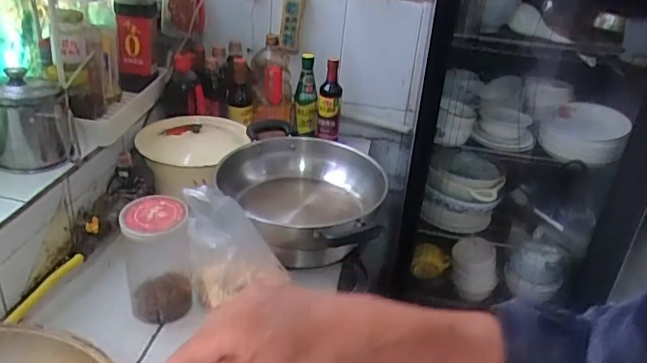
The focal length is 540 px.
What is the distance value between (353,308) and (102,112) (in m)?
0.91

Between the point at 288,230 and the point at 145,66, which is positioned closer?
the point at 288,230

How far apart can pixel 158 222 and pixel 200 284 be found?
6.37 inches

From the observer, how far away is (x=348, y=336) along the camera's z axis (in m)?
0.34

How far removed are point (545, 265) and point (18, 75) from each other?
1.14 m

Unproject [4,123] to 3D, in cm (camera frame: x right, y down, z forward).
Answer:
(-52.1, -9.5, 88.1)

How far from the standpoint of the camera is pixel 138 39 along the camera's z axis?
3.955 feet

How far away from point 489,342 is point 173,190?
86.1 cm

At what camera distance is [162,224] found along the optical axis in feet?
2.60

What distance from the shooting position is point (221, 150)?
117.8 centimetres

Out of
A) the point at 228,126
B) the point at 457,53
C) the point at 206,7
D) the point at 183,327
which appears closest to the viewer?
the point at 183,327

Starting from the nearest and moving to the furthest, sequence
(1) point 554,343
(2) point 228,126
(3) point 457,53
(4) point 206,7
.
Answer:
(1) point 554,343 → (3) point 457,53 → (2) point 228,126 → (4) point 206,7

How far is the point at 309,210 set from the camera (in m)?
1.07

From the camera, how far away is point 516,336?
38.7 cm

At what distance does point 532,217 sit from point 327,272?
61.4 cm

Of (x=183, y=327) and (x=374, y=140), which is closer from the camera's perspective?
(x=183, y=327)

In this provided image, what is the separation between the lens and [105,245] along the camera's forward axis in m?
0.94

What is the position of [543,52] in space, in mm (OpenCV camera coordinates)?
(431, -253, 1059)

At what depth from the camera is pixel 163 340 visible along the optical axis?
83.2 cm

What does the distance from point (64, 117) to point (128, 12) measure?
13.64 inches

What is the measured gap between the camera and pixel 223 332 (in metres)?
0.35

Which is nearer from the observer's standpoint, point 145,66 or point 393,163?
point 145,66

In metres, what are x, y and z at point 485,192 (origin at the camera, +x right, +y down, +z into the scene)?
(0.360, 0.025, 1.200)
